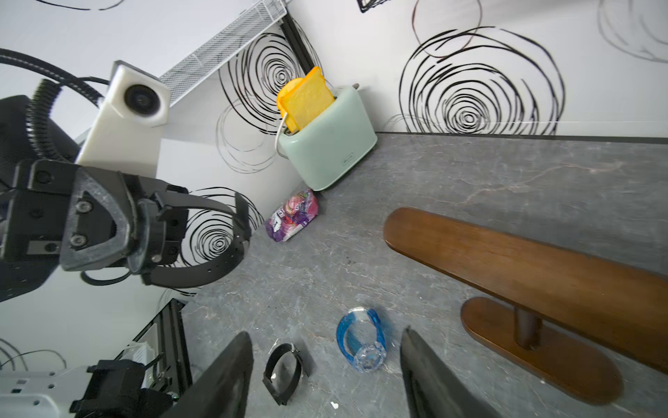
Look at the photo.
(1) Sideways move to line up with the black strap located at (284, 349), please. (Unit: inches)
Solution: 2.8 in left to line up with the black strap located at (284, 349).
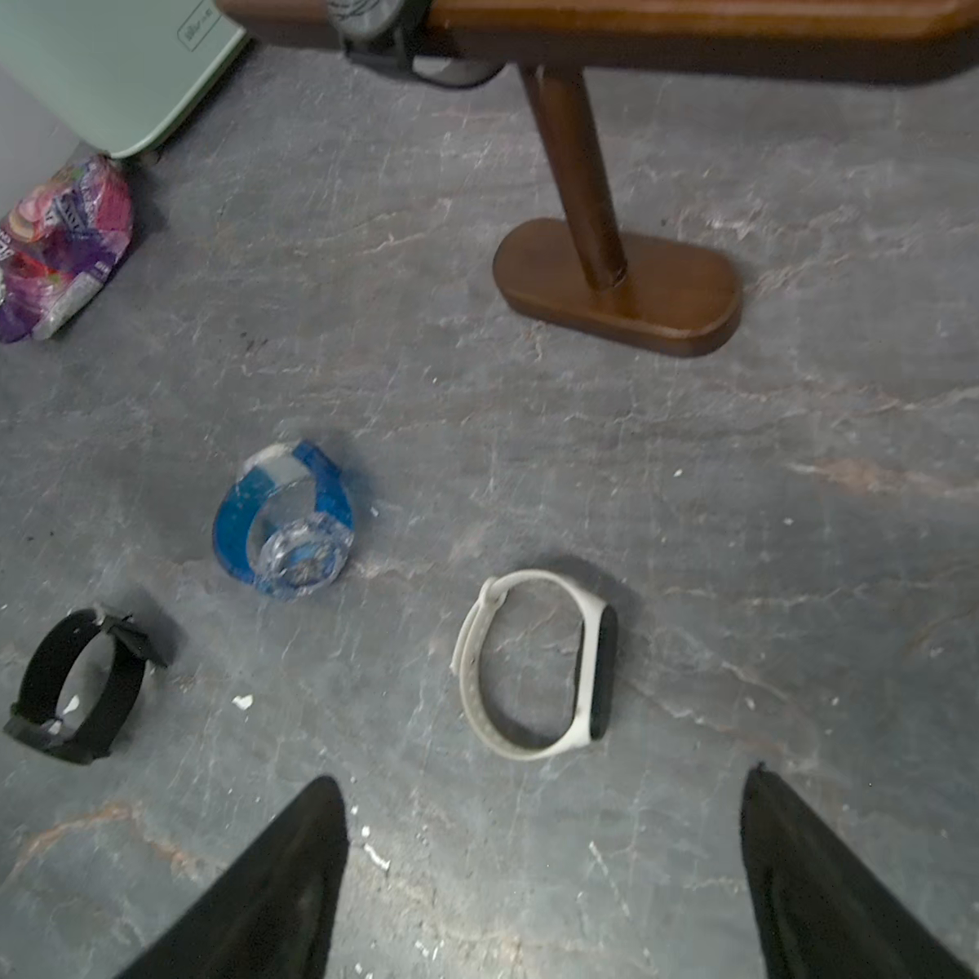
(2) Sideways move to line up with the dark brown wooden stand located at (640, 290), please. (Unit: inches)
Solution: 1.6 in right to line up with the dark brown wooden stand located at (640, 290).
